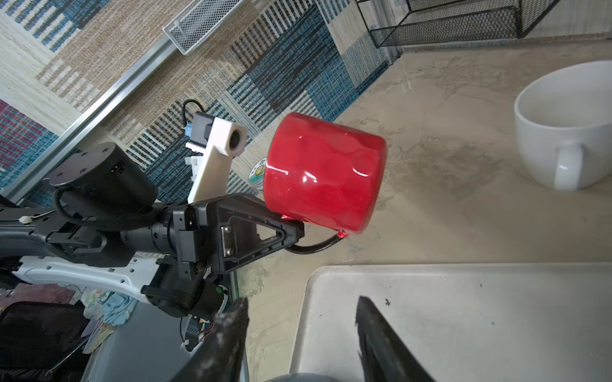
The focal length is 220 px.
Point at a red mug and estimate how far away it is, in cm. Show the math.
Location: (324, 172)
Opposite edges: (267, 157), (378, 192)
Size in the image = √((378 - 267)² + (192 - 157)²) = 116 px
True size ≈ 8.4 cm
Depth = focal length · true size / size in the image = 220 · 8.4 / 116 = 15.9 cm
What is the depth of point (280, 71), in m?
0.61
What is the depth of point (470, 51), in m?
0.47
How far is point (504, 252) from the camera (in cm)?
24.0
